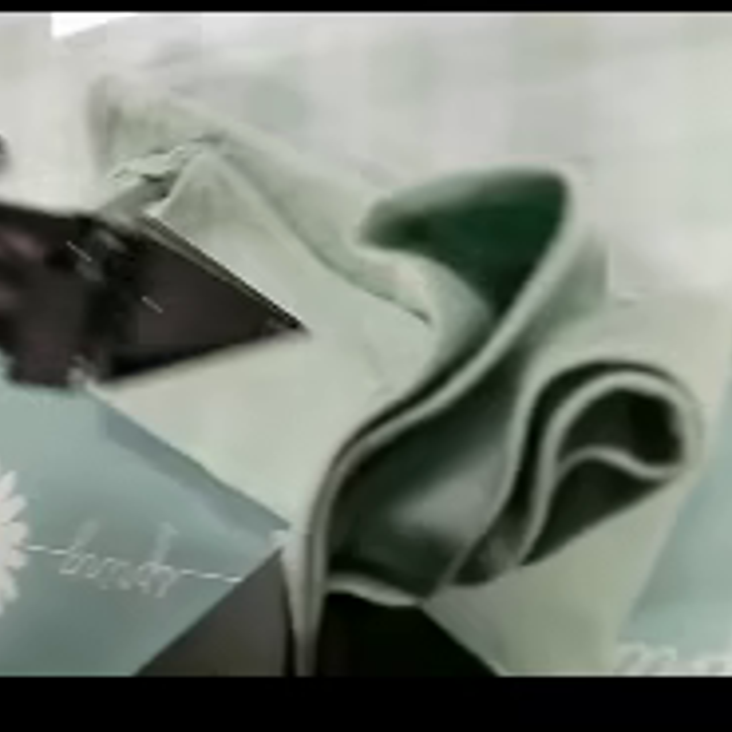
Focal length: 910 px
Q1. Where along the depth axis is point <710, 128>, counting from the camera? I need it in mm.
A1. 396 mm

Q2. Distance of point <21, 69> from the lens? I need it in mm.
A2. 639 mm

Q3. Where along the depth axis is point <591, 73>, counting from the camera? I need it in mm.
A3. 426 mm

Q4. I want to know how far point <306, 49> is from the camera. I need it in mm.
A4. 508 mm

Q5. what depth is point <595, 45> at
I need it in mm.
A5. 426 mm

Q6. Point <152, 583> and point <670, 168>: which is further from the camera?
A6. Point <152, 583>

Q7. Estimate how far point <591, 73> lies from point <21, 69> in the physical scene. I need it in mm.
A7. 415 mm

